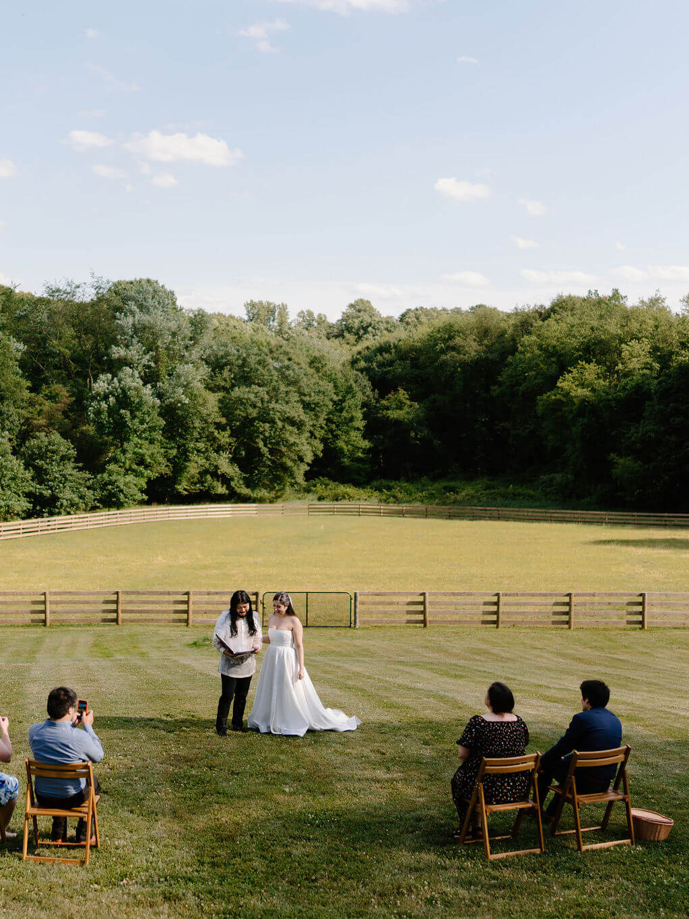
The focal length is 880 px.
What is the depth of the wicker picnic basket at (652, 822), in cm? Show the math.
Endpoints: (632, 823), (673, 823)
True span ≈ 32.3 cm
Span in the image = 673 - 632 = 41 px
Depth = focal length × true span / span in the image = 880 × 32.3 / 41 = 693.3 cm
